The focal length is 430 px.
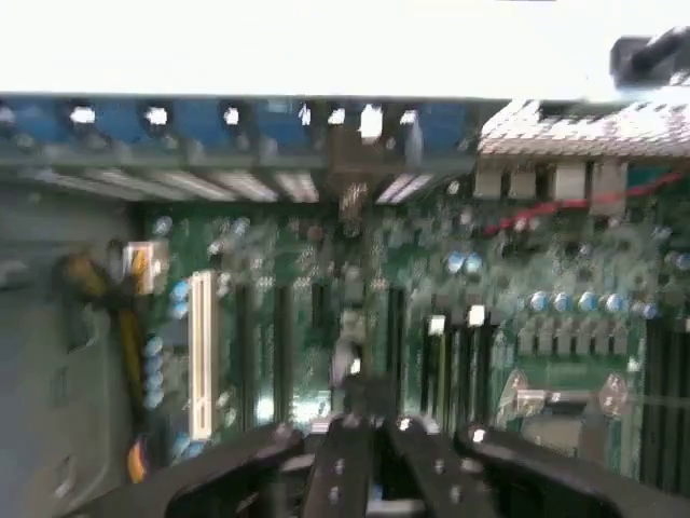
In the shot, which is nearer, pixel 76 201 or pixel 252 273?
pixel 76 201

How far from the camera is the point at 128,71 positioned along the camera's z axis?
0.076m

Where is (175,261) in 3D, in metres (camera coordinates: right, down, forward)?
(-0.090, -0.001, 0.225)

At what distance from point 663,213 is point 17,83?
0.279 meters

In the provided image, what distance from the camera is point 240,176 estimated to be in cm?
13.9

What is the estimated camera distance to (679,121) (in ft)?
0.446

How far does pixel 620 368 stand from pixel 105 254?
0.274 m

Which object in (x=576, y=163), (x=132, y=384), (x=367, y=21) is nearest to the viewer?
(x=367, y=21)

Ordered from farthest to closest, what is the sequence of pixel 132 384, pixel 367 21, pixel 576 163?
pixel 132 384, pixel 576 163, pixel 367 21

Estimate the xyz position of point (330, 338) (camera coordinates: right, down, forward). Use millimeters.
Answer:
(-7, 40, 228)

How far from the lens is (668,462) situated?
23.3cm

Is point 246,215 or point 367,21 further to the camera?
point 246,215

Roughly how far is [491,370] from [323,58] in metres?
0.198

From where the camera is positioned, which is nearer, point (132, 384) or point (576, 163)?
point (576, 163)

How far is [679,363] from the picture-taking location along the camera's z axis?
0.229 m

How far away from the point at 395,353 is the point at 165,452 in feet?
0.438

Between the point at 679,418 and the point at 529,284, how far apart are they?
0.113 metres

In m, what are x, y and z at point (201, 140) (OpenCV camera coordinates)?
(-0.038, -0.032, 0.111)

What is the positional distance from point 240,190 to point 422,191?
0.076 meters

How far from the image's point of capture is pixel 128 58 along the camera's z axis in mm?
76

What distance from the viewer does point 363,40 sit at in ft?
0.252

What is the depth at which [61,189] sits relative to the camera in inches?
6.43

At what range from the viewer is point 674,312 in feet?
0.749
